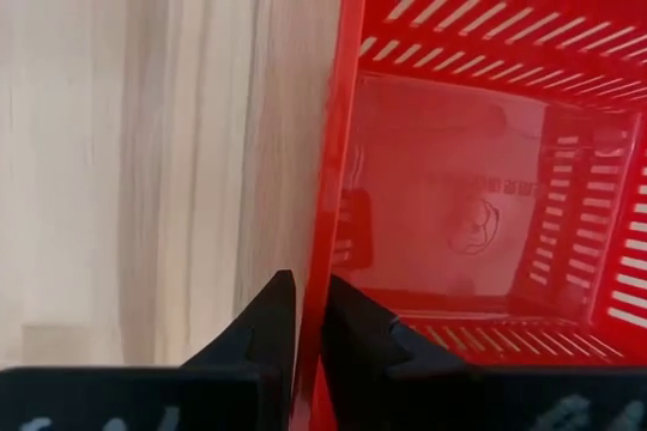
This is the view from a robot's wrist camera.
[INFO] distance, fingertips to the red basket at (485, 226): 187 mm
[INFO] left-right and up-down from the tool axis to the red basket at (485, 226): right 127 mm and down 36 mm
